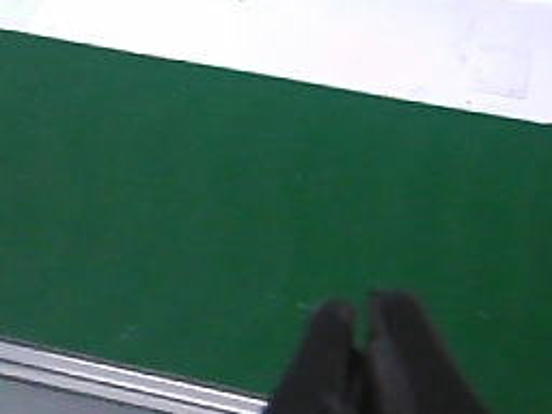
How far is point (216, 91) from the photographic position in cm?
44.7

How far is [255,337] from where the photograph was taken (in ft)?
1.217

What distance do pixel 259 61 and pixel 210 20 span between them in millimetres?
44

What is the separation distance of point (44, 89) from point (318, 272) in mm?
151

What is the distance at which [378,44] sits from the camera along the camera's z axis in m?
0.569

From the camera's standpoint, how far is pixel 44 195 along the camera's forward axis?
1.366 ft

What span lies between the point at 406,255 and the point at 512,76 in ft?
0.639

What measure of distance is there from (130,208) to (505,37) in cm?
25.6

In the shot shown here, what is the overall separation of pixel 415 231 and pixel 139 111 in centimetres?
12.8

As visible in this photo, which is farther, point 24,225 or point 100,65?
point 100,65

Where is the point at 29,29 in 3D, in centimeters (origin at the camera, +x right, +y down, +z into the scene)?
(-13.5, -9.8, 59.0)

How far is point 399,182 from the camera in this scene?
411mm

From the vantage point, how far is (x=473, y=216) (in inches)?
15.70

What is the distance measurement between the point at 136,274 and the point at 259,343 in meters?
0.054

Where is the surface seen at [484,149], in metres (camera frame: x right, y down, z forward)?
(0.083, -0.022, 0.419)

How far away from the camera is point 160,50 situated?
573 millimetres

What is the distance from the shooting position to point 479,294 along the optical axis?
1.235 feet

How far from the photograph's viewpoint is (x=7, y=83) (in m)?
0.459

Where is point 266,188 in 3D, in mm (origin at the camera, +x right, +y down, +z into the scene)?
(-4, -7, 413)
